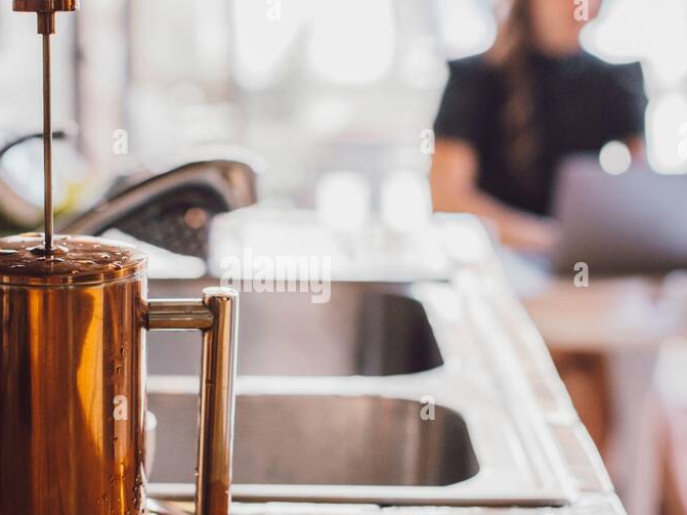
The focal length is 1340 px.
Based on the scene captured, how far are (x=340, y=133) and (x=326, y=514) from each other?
12.8ft

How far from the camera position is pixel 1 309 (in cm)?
89

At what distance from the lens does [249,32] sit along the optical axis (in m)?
4.72

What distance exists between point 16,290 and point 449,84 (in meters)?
2.43

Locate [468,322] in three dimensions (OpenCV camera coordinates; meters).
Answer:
(0.17, 0.09, 1.81)

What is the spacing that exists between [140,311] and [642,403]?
219cm

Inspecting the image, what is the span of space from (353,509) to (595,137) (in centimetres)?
220

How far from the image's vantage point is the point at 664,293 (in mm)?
2642

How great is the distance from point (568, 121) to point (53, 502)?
2.47m

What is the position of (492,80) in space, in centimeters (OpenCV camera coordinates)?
(35, -42, 321)

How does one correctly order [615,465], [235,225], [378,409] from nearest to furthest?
[378,409] < [235,225] < [615,465]

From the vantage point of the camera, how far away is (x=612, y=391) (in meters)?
2.95

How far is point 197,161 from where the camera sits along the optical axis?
52.8 inches

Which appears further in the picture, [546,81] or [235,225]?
[546,81]

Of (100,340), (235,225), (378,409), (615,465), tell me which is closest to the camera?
(100,340)

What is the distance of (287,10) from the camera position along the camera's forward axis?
467 centimetres

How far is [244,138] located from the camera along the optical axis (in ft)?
15.8

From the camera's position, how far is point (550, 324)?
260 cm

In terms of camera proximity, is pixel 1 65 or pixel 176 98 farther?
pixel 176 98

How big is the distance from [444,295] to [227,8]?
290 centimetres

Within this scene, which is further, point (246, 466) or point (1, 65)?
point (1, 65)

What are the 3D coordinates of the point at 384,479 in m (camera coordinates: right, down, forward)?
(0.05, 0.26, 1.54)

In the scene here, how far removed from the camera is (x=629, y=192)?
2.57 m
